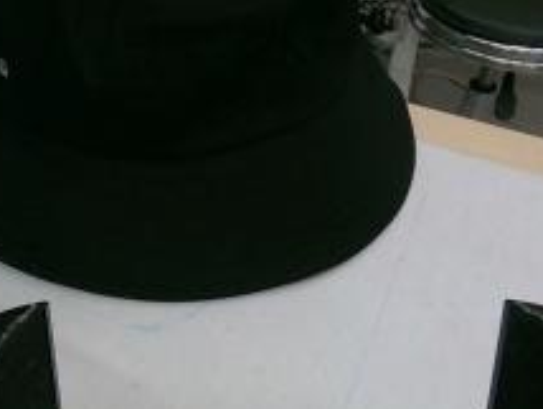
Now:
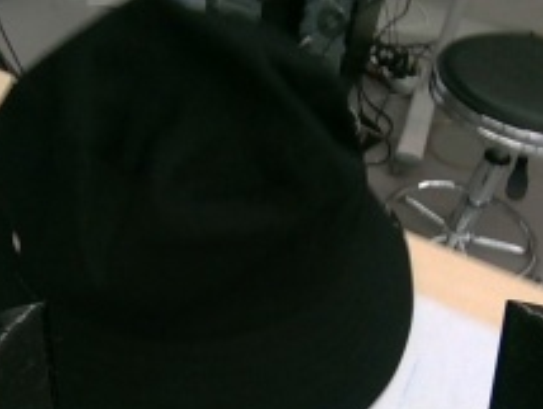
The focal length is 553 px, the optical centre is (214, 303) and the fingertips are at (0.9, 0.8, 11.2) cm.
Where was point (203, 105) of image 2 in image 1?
out of view
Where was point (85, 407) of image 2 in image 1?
[86, 243]
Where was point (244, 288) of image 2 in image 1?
[243, 88]
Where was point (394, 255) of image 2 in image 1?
[389, 90]
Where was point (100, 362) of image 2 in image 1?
[98, 193]
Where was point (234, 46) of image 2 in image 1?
out of view
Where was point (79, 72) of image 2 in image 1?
out of view
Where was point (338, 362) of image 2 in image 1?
[345, 183]
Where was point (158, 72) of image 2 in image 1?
out of view
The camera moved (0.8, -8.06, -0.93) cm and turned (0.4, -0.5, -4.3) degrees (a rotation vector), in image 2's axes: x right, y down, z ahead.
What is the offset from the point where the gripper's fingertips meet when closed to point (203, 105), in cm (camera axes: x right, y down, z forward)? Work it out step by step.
Match in image 1: out of view, so can't triangulate
Estimated depth ≈ 22.7 cm
Right of the camera = (x − centre x) × depth / focal length = (203 − 214) × 22.7 / 553 = -0.5 cm
Down from the camera = (y − centre y) × depth / focal length = (105 − 303) × 22.7 / 553 = -8.1 cm
From the fingertips = (right, down, depth) − fingertips = (-0.5, -8.1, 22.7) − (0.9, 0.8, 11.2) = (-1.4, -8.9, 11.5) cm
Is that point where the fingertips would close? no
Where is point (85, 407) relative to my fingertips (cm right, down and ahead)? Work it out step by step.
Match in image 1: (86, 243)
Lens distortion: small
Without the rotation = (86, 243) rotated by (-0.4, 0.5, 4.3) degrees = (96, 238)
Shift in y = 238 − 407 = -169 px
Pixels from centre = 238 − 303 = -65 px
Depth = (focal length × move down − pixels from centre × move ahead) / shift = (553 × (-8.06) − (-65) × (-0.93)) / (-169) = (-4457.18 − 60.45) / (-169) = -4517.63 / (-169) = 26.7 cm
Right of the camera = (x − centre x) × depth / focal length = (85 − 214) × 26.7 / 553 = -6.2 cm
Down from the camera = (y − centre y) × depth / focal length = (407 − 303) × 26.7 / 553 = 5.0 cm
From the fingertips = (right, down, depth) − fingertips = (-6.2, 5.0, 26.7) − (0.9, 0.8, 11.2) = (-7.1, 4.2, 15.5) cm
Is that point where the fingertips would close? no
